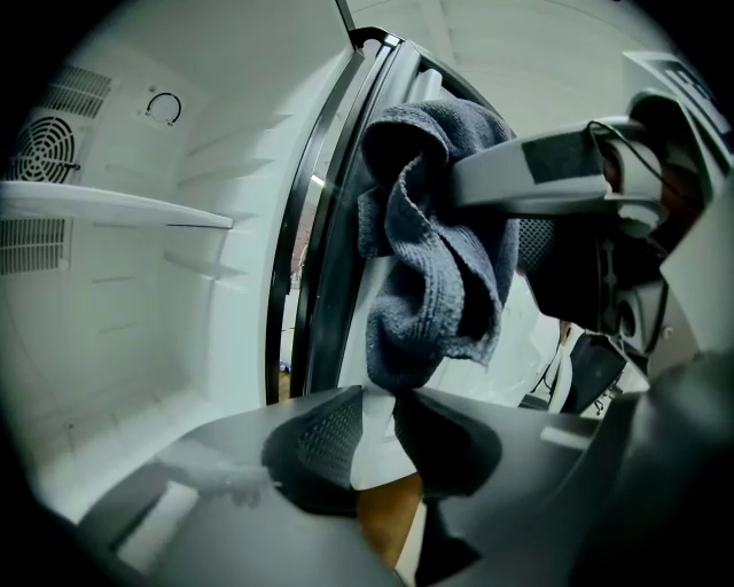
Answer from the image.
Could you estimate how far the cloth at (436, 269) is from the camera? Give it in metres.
about 0.076 m
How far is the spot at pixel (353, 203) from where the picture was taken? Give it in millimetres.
about 92 mm
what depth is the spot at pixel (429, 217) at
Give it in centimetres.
about 9.4 cm
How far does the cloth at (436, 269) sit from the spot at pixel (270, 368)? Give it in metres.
about 0.137 m
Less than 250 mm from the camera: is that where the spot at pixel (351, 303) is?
yes
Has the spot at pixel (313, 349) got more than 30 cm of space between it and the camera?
no
